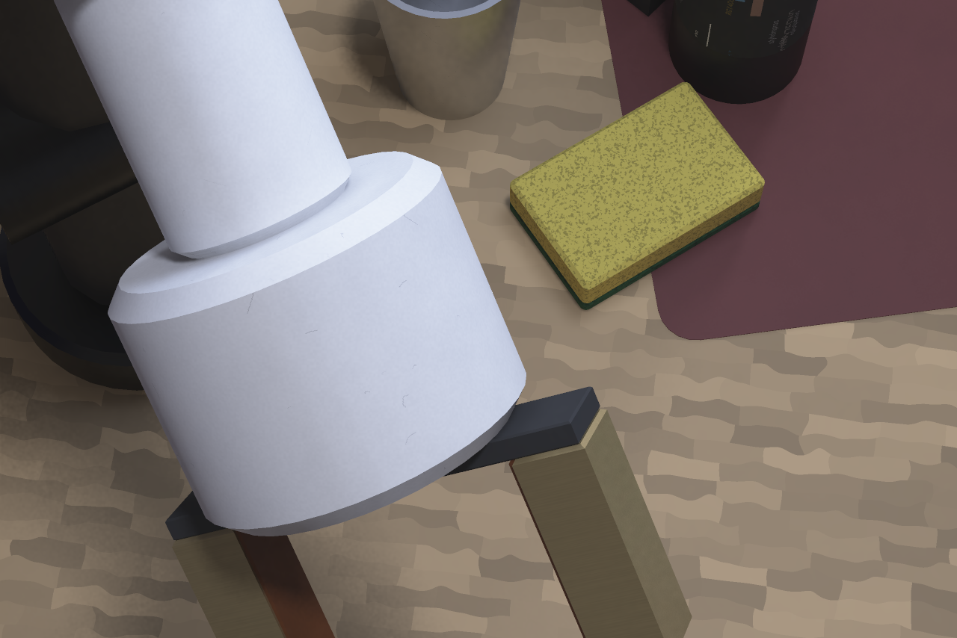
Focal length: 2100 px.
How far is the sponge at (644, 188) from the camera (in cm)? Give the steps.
Real size ~ 9.4 cm
Opposite edges: (539, 251), (731, 137)
Size in pixels = sqrt((731 - 539)**2 + (251 - 137)**2) = 223 px
Depth = focal length * real size / size in pixels = 2100 * 9.4 / 223 = 88.5 cm
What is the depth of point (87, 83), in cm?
67.6
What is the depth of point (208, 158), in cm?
45.6
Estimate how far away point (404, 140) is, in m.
0.918
